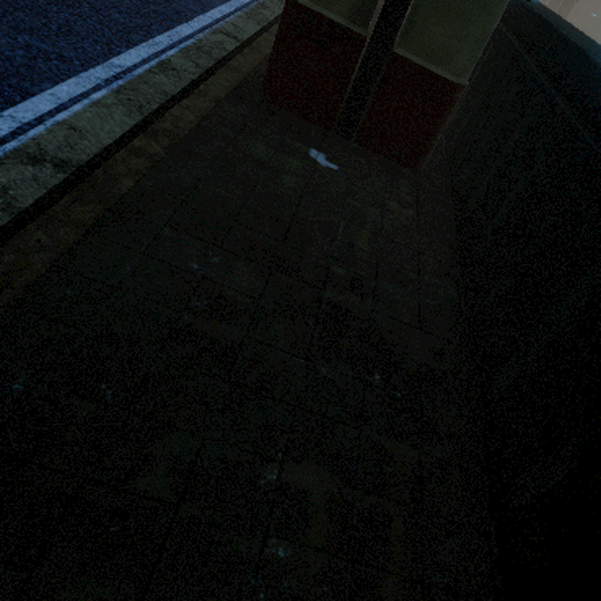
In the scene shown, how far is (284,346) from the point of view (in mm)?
3415

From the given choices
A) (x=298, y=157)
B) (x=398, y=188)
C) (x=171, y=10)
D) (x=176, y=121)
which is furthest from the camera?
(x=171, y=10)

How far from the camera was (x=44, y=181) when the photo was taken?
12.9ft

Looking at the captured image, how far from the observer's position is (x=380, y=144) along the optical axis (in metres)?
6.61

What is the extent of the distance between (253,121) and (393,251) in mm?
2315

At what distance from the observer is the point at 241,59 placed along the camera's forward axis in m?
7.43

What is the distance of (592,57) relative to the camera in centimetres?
450

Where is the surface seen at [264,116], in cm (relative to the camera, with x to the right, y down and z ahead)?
(-37, -208, 627)

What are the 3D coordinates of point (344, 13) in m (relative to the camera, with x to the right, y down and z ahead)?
(0.52, -3.07, 5.95)

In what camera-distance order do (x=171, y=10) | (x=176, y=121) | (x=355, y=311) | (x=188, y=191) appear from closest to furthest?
(x=355, y=311), (x=188, y=191), (x=176, y=121), (x=171, y=10)

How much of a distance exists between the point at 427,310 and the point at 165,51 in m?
4.59

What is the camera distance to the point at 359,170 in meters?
6.12

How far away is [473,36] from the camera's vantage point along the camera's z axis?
5.82 metres

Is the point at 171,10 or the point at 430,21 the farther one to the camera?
the point at 171,10

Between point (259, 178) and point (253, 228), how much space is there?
0.90m

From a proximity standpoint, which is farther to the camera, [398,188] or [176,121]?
[398,188]

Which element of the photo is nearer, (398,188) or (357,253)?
(357,253)

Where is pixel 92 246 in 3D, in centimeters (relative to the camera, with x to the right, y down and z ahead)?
(-131, -33, 352)

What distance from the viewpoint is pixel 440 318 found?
14.2ft

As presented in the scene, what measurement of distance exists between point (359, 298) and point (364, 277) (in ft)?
1.07

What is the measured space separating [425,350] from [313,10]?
4.12m

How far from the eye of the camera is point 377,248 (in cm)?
487

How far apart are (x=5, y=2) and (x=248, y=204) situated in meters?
3.61
